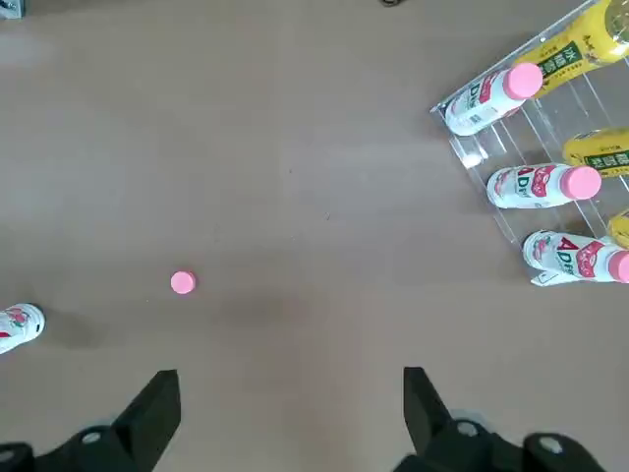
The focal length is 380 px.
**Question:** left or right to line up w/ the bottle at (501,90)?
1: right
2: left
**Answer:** 1

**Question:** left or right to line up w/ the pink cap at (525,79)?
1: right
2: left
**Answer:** 1

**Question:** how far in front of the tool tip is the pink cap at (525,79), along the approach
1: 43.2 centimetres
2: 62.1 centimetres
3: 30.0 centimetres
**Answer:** 3

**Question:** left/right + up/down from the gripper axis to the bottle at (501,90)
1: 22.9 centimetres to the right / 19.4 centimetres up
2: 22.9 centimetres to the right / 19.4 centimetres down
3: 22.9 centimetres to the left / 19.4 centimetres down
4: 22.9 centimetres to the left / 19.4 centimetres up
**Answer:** 1

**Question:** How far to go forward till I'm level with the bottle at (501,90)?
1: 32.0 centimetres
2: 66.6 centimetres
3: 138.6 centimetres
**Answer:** 1

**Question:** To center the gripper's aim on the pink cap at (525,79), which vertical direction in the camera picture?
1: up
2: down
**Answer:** 1

